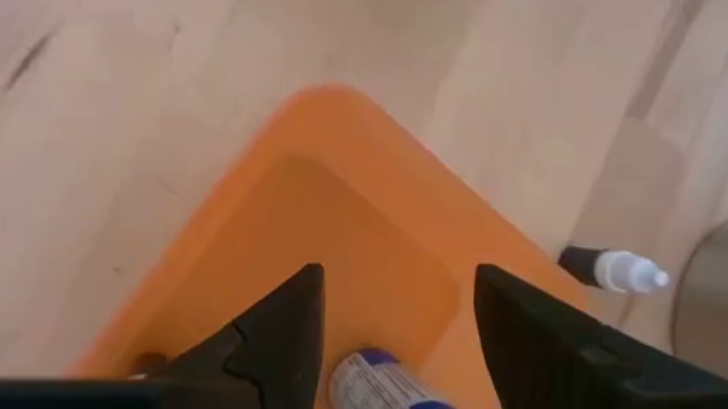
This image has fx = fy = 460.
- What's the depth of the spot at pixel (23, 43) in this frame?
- 159 mm
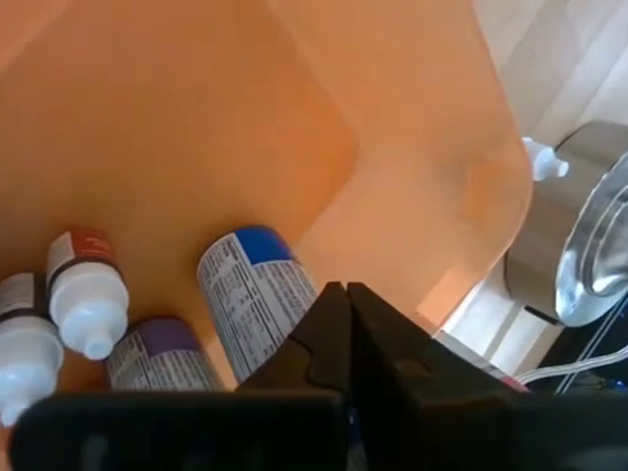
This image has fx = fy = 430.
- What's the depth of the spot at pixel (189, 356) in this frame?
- 134 mm
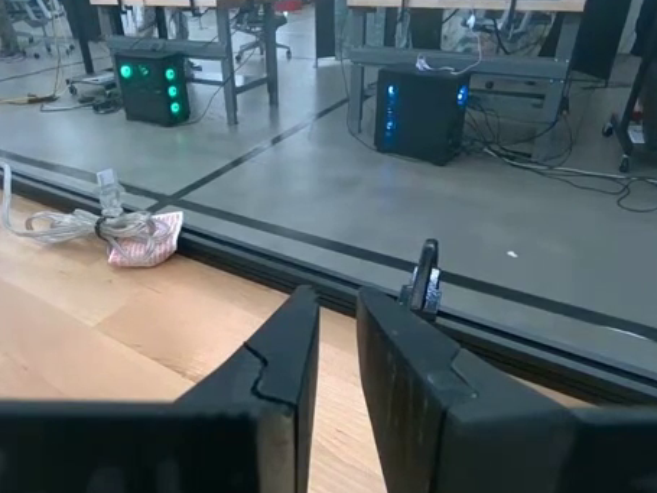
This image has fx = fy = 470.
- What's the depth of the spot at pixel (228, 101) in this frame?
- 3044 mm
